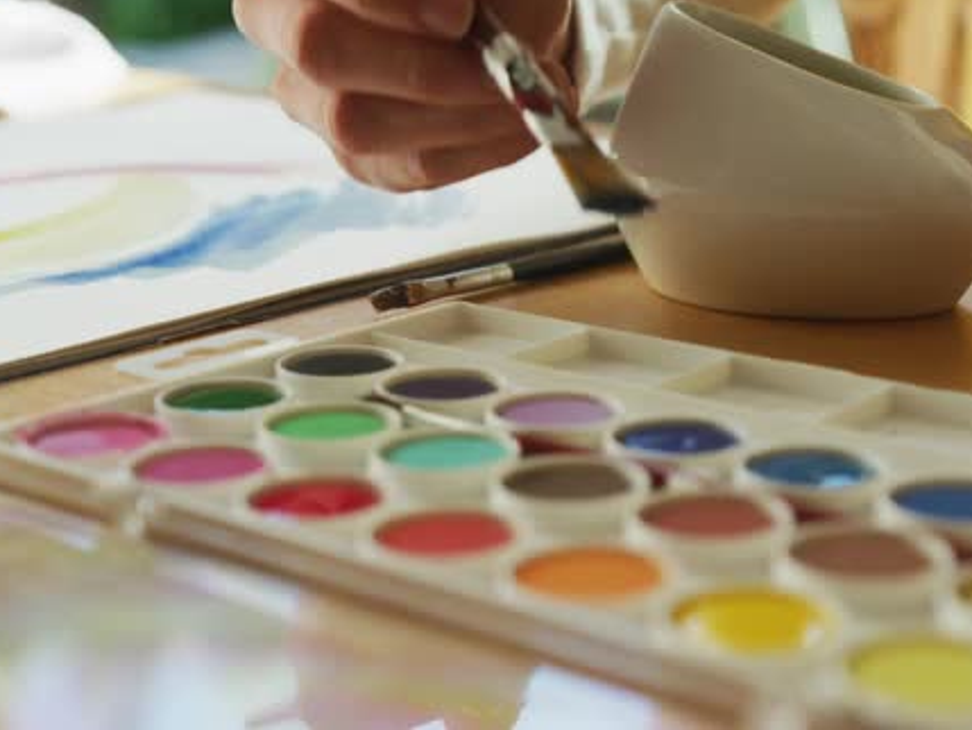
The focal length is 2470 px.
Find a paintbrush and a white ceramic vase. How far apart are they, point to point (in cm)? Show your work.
Paintbrush: pixel (501, 273), depth ≈ 63.8 cm
White ceramic vase: pixel (800, 180), depth ≈ 59.6 cm
Gap across the image ≈ 7.7 cm
Depth gap = 63.8 - 59.6 = 4.2 cm
Total distance = √(gap across the image² + depth gap²) = √(7.7² + 4.2²) = 8.8 cm
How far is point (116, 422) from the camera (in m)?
0.52
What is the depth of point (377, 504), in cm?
48.3
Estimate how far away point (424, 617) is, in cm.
44.7
